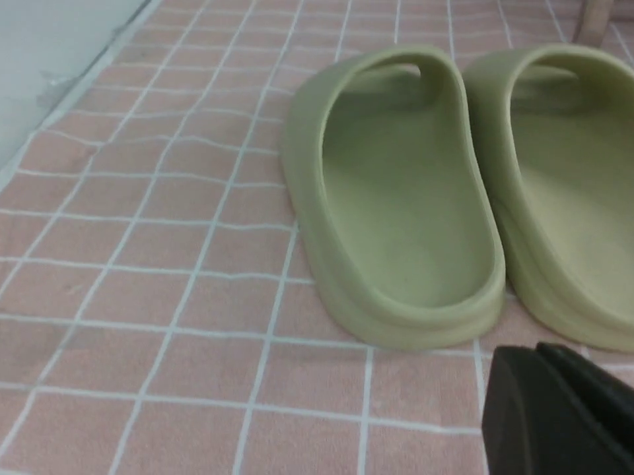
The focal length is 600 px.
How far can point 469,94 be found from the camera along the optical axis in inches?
14.14

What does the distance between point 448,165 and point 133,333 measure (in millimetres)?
188

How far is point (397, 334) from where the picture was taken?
0.266 meters

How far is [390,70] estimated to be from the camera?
42.8 cm

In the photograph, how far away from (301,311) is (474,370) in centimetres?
8.5

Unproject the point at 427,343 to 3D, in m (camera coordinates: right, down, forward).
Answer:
(0.049, 0.047, 0.266)

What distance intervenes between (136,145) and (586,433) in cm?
37.1

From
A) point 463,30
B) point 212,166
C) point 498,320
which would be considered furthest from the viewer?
point 463,30

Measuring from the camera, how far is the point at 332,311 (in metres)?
0.283

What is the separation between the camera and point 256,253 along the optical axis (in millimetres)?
326

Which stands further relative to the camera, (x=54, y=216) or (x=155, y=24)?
(x=155, y=24)

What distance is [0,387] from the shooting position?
0.265 meters

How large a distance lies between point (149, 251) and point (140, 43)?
0.939 feet

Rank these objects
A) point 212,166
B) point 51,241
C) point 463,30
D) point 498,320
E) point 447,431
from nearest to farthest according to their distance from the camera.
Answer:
point 447,431 < point 498,320 < point 51,241 < point 212,166 < point 463,30

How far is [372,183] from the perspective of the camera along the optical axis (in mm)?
345

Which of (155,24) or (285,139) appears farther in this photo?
(155,24)

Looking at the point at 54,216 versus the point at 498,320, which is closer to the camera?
the point at 498,320

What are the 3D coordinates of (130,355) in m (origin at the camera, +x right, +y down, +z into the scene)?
(-0.087, 0.056, 0.277)

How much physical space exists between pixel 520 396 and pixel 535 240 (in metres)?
0.200

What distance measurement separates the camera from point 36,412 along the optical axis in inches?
10.04

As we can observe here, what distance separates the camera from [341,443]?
0.796 ft

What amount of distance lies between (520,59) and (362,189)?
10.8 cm

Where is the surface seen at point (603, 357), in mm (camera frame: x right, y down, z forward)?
(128, 54, 272)
